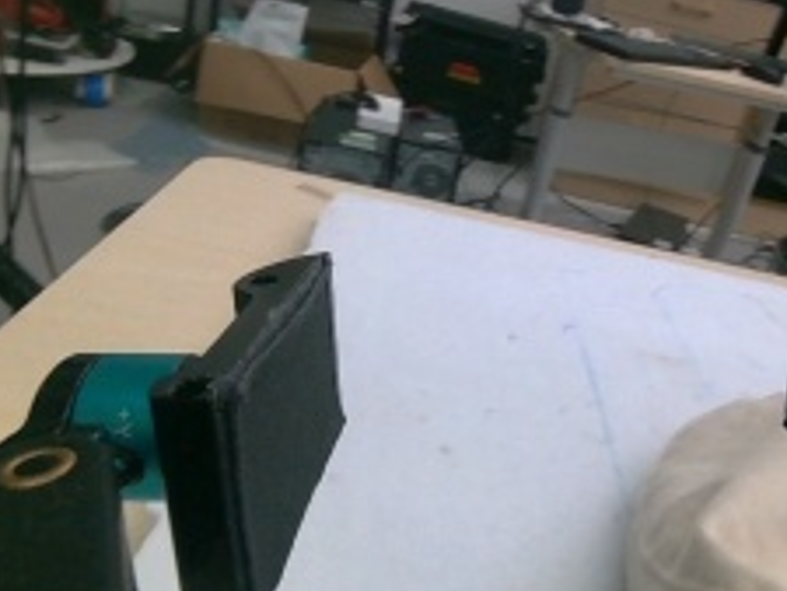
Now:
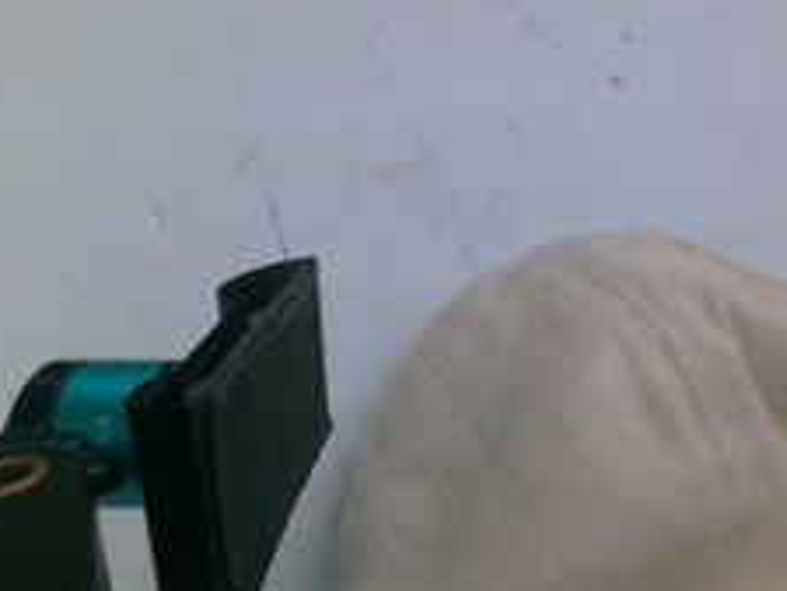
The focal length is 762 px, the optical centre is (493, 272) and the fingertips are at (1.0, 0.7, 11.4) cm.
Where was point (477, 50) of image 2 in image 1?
[730, 317]
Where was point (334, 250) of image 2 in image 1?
[621, 386]
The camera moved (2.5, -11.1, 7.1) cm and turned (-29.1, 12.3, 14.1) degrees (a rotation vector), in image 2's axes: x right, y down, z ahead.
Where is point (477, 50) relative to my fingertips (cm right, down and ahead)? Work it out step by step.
In image 1: (730, 317)
Lens distortion: small
Without the rotation = (730, 317) rotated by (29.1, -12.3, -14.1) degrees = (528, -132)
Shift in y = -132 − 50 = -182 px
Pixels from centre = -132 − 272 = -404 px
Depth = (focal length × move down − pixels from centre × move ahead) / shift = (762 × (-11.1) − (-404) × 7.1) / (-182) = (-8458.2 − (-2868.4)) / (-182) = -5589.8 / (-182) = 30.7 cm
Right of the camera = (x − centre x) × depth / focal length = (477 − 493) × 30.7 / 762 = -0.6 cm
Down from the camera = (y − centre y) × depth / focal length = (50 − 272) × 30.7 / 762 = -8.9 cm
Offset = (right, down, depth) − fingertips = (-0.6, -8.9, 30.7) − (1.0, 0.7, 11.4) = (-1.6, -9.6, 19.3) cm
Between the fingers? no
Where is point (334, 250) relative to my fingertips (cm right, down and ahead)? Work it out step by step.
In image 1: (621, 386)
Lens distortion: small
Without the rotation = (621, 386) rotated by (29.1, -12.3, -14.1) degrees = (432, -27)
Shift in y = -27 − 250 = -277 px
Pixels from centre = -27 − 272 = -299 px
Depth = (focal length × move down − pixels from centre × move ahead) / shift = (762 × (-11.1) − (-299) × 7.1) / (-277) = (-8458.2 − (-2122.9)) / (-277) = -6335.3 / (-277) = 22.9 cm
Right of the camera = (x − centre x) × depth / focal length = (334 − 493) × 22.9 / 762 = -4.8 cm
Down from the camera = (y − centre y) × depth / focal length = (250 − 272) × 22.9 / 762 = -0.7 cm
Offset = (right, down, depth) − fingertips = (-4.8, -0.7, 22.9) − (1.0, 0.7, 11.4) = (-5.8, -1.4, 11.5) cm
Between the fingers? no
